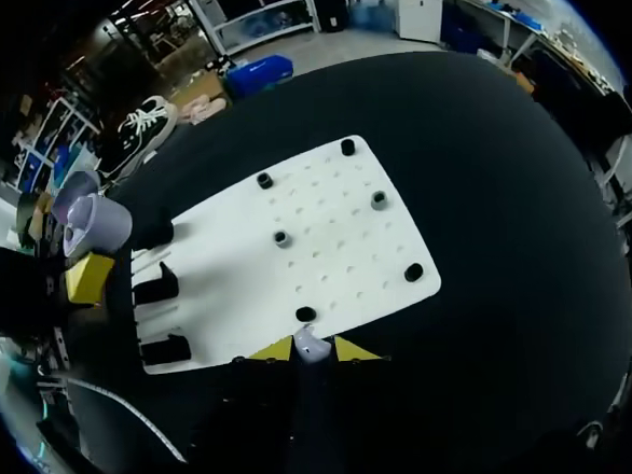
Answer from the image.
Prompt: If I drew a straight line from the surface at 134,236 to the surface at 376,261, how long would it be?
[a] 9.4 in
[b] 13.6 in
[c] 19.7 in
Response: a

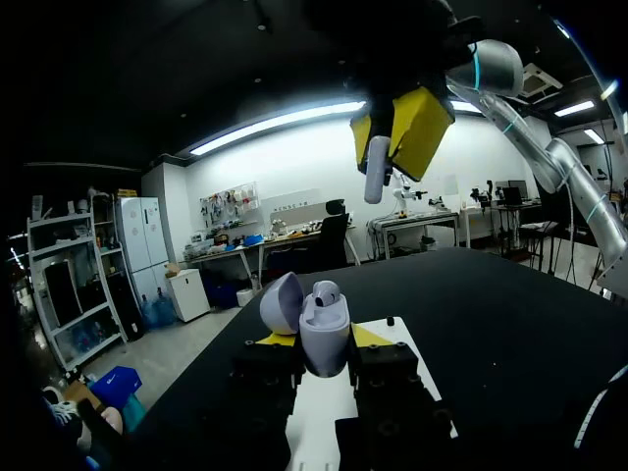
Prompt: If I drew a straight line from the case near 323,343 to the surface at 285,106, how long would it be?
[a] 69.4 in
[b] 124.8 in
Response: b

